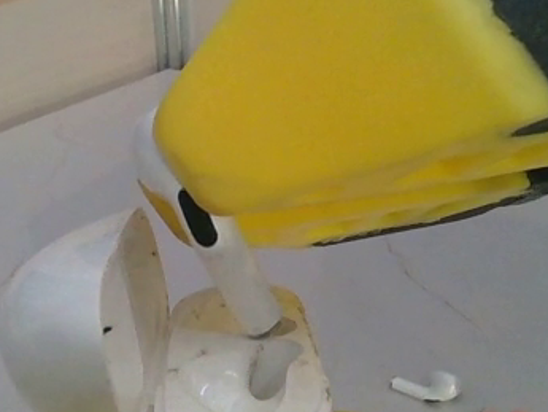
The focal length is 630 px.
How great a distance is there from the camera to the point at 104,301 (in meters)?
0.064

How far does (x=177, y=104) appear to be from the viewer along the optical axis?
0.070m

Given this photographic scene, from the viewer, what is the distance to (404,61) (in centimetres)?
6.0

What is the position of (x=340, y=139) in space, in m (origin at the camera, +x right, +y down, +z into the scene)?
(0.007, -0.007, 0.063)

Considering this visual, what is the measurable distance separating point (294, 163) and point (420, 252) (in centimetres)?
36.7

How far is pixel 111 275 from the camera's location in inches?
2.75

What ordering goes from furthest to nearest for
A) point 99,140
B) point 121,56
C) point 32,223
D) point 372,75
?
point 121,56
point 99,140
point 32,223
point 372,75

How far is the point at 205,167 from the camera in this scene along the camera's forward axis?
2.73 inches

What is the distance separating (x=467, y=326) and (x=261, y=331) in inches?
11.78

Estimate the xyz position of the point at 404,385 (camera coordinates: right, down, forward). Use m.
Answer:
(0.063, 0.087, 0.303)

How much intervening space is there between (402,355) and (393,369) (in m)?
0.013

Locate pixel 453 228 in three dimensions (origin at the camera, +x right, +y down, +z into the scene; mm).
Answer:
(126, 16, 445)

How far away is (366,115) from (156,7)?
0.812 metres

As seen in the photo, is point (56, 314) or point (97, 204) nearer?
point (56, 314)

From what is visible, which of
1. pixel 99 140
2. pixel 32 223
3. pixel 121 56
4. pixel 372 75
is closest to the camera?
pixel 372 75

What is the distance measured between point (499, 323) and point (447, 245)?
0.084 metres

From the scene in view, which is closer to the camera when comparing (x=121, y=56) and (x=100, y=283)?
(x=100, y=283)

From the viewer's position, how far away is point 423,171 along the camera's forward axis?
0.070 metres

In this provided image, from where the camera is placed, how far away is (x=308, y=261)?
1.332 feet

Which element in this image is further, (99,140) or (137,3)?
(137,3)

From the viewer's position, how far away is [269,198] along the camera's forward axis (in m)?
0.068

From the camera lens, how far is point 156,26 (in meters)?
0.828

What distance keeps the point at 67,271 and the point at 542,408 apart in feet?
0.936
